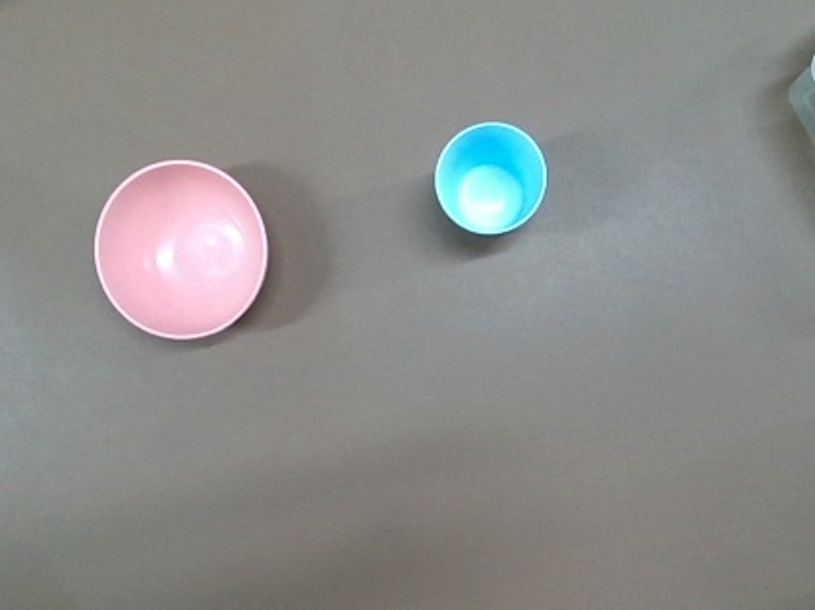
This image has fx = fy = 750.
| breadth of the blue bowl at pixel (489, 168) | 0.081m. |
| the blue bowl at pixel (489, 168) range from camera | 0.584m. |
